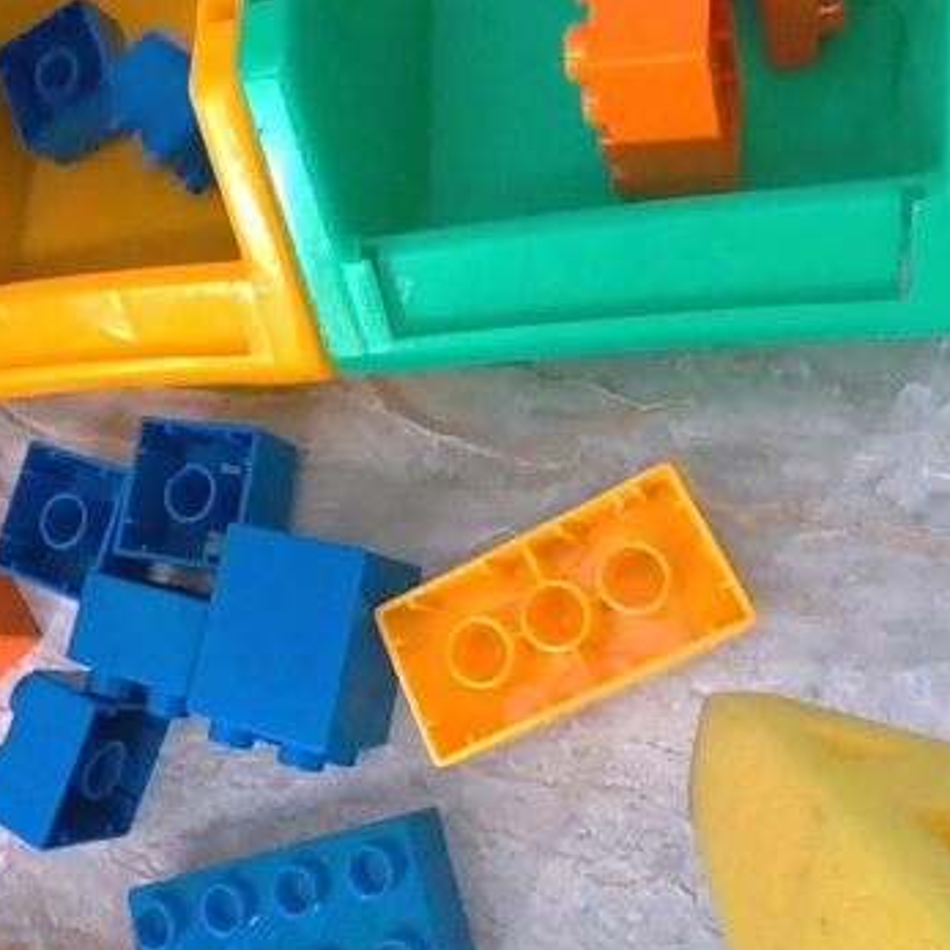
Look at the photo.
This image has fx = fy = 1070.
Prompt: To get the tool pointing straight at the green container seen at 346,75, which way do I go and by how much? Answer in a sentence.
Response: Correction is 0.2 inches to the right and 1.2 inches up.

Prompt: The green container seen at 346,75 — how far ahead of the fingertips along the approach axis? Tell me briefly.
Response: 5.6 inches in the pointing direction.

